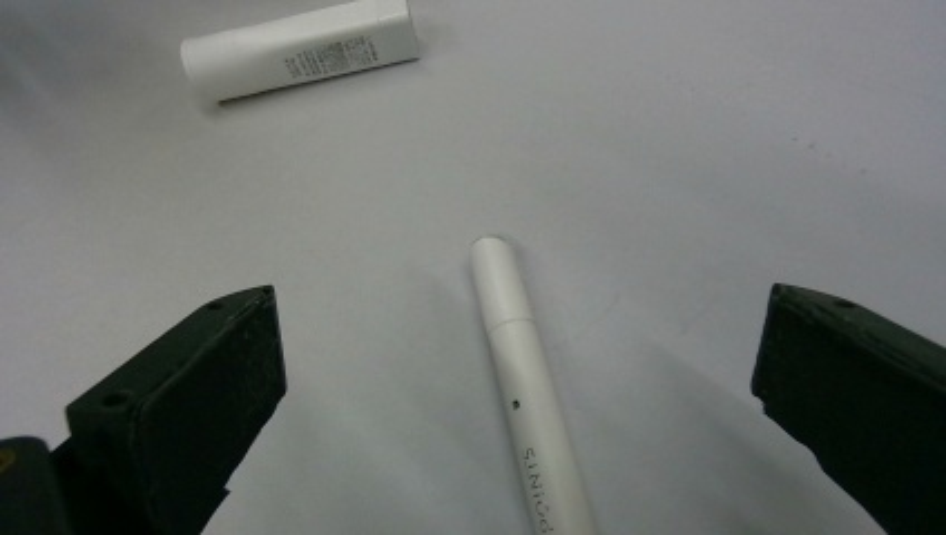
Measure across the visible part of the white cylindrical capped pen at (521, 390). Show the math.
Actual size ≈ 1.2 cm
Opposite edges: (501, 396), (552, 382)
Size in the image = √((552 - 501)² + (396 - 382)²) = 53 px
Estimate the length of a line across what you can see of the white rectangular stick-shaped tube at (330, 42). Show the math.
Actual size ≈ 8.9 cm
Opposite edges: (187, 77), (413, 23)
Size in the image = √((413 - 187)² + (77 - 23)²) = 232 px
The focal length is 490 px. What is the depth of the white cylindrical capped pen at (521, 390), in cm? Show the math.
Distance = focal length · actual size / size in the image = 490 · 1.2 / 53 = 11.1 cm
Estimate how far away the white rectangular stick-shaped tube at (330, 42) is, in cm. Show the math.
Distance = focal length · actual size / size in the image = 490 · 8.9 / 232 = 18.8 cm
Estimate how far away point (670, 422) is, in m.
0.114
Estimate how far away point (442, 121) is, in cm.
17.5
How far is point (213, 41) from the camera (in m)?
0.184
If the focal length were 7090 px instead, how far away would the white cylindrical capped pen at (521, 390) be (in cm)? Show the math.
Distance = focal length · actual size / size in the image = 7090 · 1.2 / 53 = 160.5 cm
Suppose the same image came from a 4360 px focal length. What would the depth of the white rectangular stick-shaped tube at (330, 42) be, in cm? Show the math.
Distance = focal length · actual size / size in the image = 4360 · 8.9 / 232 = 167.3 cm
